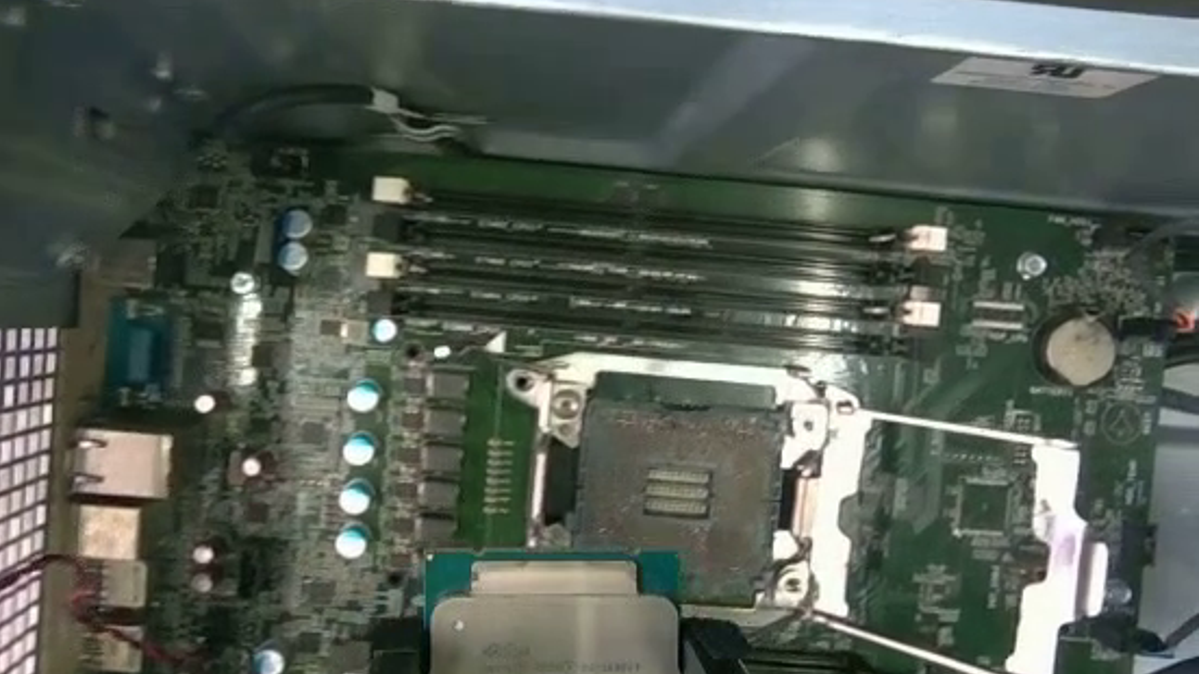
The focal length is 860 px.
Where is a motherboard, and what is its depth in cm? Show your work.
Position in the image: (867, 407)
Edge pixels: (81, 430), (1146, 479)
Apparent size = sqrt((1146 - 81)^2 + (479 - 430)^2) = 1066 px
Actual size: about 30.4 cm
Distance = focal length * actual size / apparent size = 860 * 30.4 / 1066 = 24.5 cm
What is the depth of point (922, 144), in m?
0.194
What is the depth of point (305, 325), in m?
0.249
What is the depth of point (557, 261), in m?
0.249
